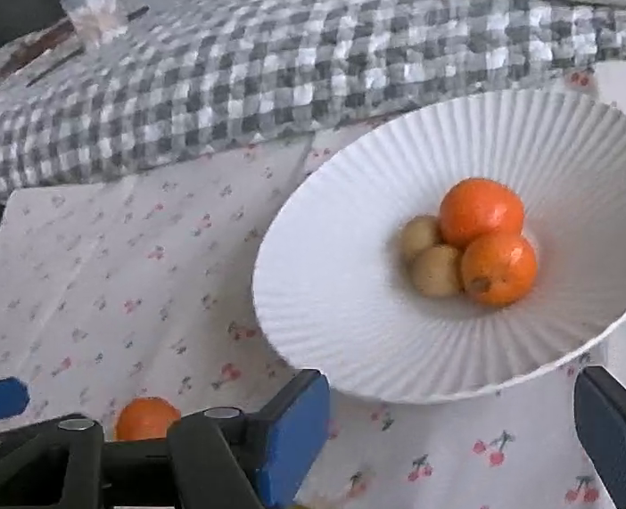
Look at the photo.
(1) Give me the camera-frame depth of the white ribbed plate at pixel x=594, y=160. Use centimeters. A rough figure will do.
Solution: about 32 cm
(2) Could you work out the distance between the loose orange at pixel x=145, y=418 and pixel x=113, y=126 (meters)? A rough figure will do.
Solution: about 0.36 m
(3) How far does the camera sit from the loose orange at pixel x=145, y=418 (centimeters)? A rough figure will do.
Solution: about 32 cm
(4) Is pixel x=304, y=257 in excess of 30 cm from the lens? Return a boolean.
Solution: true
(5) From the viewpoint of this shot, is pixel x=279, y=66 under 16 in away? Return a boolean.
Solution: false
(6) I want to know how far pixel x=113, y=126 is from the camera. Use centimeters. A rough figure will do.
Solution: about 61 cm
